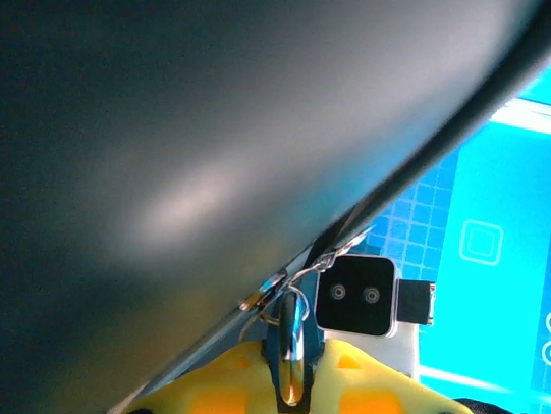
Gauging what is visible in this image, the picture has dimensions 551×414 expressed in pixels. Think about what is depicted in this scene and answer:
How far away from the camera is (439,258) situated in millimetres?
705

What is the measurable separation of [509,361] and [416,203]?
0.32 meters

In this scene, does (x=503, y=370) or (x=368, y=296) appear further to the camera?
(x=503, y=370)

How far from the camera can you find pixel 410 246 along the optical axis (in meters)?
0.71

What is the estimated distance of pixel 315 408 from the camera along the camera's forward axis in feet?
0.20

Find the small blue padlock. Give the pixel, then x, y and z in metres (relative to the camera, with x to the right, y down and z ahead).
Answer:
(292, 322), at (0.003, 0.022, 0.075)

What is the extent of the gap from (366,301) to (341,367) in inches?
5.43

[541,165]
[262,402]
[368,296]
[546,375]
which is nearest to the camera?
[262,402]

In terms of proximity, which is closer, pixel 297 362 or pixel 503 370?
pixel 297 362

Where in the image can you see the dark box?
[166,159]

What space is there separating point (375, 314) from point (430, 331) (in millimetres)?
553

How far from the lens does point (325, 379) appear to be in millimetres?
70

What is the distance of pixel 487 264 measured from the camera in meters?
0.70

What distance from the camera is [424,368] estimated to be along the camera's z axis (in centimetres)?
67.2

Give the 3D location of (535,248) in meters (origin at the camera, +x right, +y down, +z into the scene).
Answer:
(0.475, 0.075, 0.702)

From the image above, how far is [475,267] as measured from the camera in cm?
70.0

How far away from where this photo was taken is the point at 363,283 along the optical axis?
0.691 feet

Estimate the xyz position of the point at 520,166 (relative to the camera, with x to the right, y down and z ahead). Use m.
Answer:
(0.462, -0.076, 0.729)
